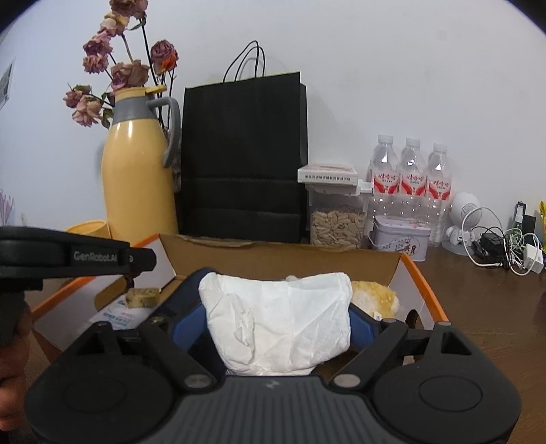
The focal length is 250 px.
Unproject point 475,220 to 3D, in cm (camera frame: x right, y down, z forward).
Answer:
(42.8, -5.5, 41.1)

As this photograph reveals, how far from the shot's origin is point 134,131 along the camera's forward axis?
0.347 m

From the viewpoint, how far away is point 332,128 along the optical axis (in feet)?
1.610

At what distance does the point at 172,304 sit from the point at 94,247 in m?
0.080

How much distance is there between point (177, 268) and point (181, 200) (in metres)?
0.217

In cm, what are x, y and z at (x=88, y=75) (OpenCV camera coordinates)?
(-65.8, -60.4, 56.1)

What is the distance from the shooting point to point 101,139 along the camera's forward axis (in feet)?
2.083

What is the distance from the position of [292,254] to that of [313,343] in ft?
0.616

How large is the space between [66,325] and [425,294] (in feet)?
1.072

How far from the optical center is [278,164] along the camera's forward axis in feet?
1.423

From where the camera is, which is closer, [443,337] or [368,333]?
[443,337]

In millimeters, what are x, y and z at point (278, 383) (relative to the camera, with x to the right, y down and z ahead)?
(1, 33, 55)

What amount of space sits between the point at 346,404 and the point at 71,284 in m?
0.254

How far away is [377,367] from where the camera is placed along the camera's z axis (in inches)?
2.39

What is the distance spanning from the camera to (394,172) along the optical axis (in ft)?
1.481

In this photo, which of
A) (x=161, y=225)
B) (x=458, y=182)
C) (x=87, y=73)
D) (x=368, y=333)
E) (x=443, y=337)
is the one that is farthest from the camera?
(x=87, y=73)

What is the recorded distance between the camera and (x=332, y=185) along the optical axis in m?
0.385

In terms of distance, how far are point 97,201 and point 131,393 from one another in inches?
35.83

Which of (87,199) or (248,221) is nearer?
(248,221)

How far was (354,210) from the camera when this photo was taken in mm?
415

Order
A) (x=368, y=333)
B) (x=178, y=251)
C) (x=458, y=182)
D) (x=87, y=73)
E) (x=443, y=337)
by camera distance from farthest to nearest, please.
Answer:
(x=87, y=73)
(x=458, y=182)
(x=178, y=251)
(x=368, y=333)
(x=443, y=337)

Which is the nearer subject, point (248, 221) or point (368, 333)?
point (368, 333)

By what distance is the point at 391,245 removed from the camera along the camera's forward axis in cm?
40.9
